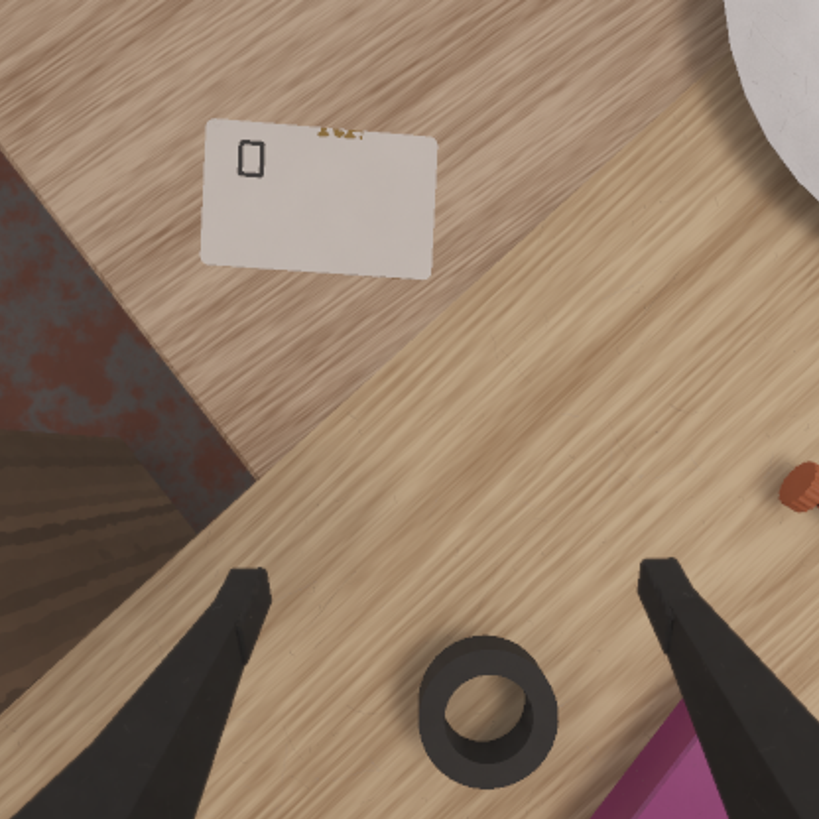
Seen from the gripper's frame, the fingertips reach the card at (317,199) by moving 49 mm left, 63 mm up and 156 mm forward.
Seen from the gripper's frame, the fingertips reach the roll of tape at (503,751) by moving 18 mm right, 119 mm down and 61 mm forward.
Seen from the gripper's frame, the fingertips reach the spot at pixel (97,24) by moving 128 mm left, 121 mm up and 179 mm forward.
